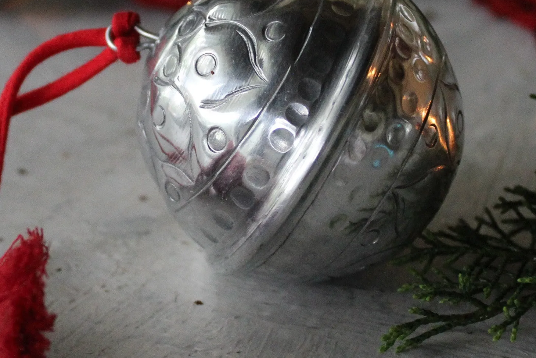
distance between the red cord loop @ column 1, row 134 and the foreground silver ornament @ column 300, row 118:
2.7 inches
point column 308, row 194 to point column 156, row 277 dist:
2.2 inches
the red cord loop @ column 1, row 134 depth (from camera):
11.9 inches
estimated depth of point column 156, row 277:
12.5 inches
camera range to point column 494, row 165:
14.3 inches
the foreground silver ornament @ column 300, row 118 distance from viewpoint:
10.9 inches
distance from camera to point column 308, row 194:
10.9 inches
